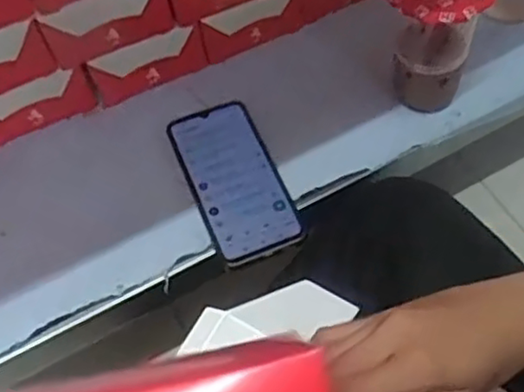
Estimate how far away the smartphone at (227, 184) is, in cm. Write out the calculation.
Edges: (206, 109), (268, 256)
Physical size parallel to the image plane ≈ 14.5 cm
Size in pixels = √((268 − 206)² + (256 − 109)²) = 160 px
Focal length ≈ 670 px
Distance from the camera = focal length × physical size ÷ size in pixels = 670 × 14.5 ÷ 160 = 60.7 cm
